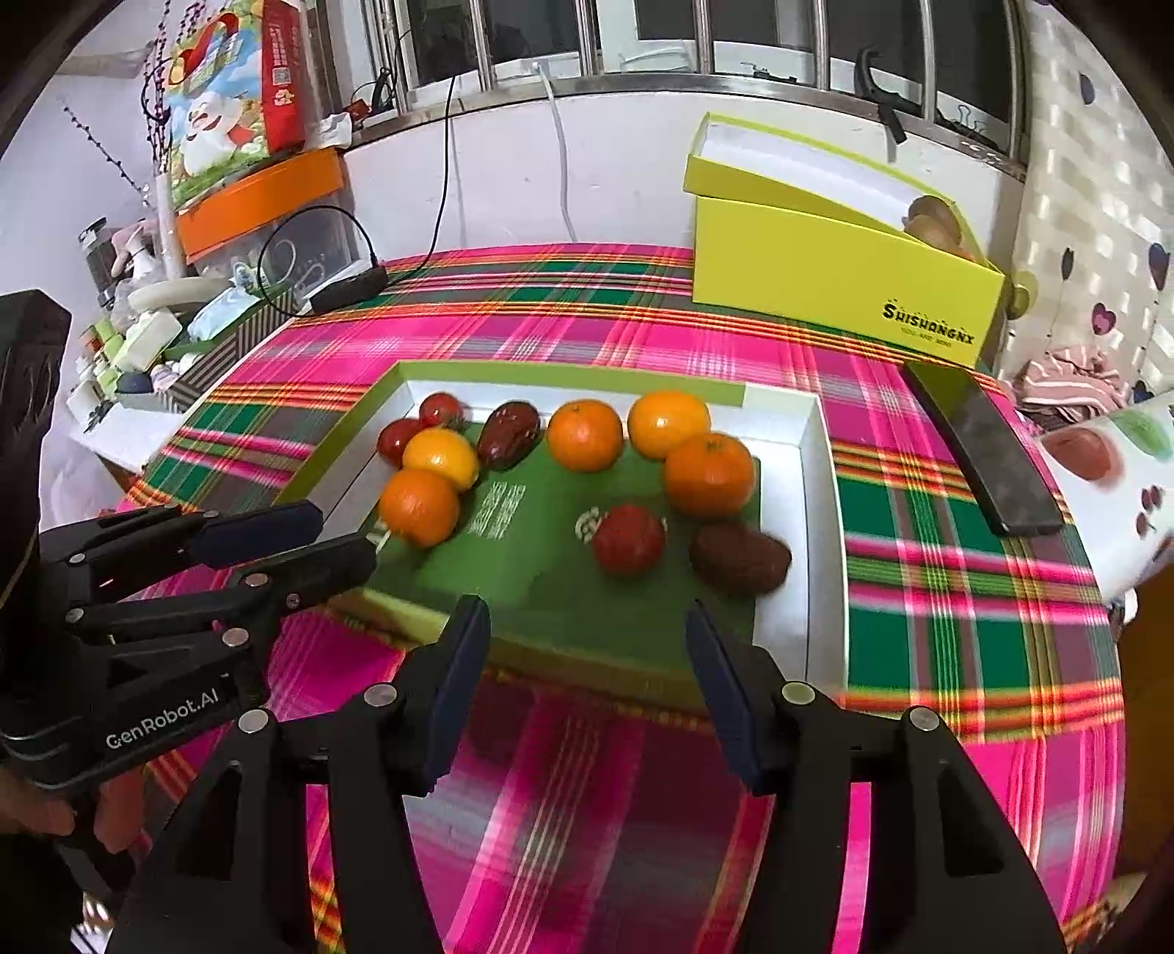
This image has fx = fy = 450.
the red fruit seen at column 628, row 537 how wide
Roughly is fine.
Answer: 0.03 m
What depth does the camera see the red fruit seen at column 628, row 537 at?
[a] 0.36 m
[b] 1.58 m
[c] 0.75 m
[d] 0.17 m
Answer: [d]
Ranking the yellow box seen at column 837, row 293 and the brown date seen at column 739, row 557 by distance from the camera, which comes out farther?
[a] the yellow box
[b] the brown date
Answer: [a]
